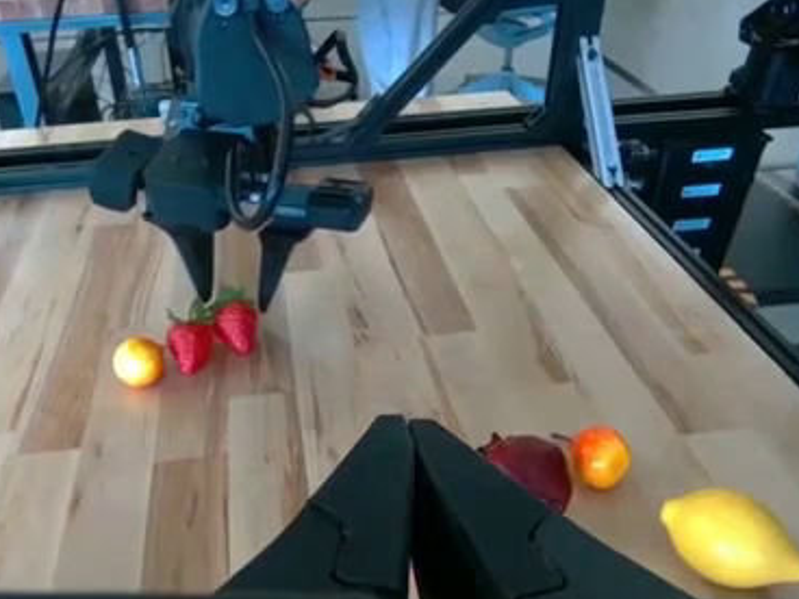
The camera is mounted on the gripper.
1. Is the left half of the image free of the small orange fruit at 140,361?
no
2. If a crop mistakenly cut the small orange fruit at 140,361 out of the photo, which half was kept, right or left?
right
3. Right or left: which direction should I push the strawberries at 242,328 to widen its gap from the photo's centre line?
left
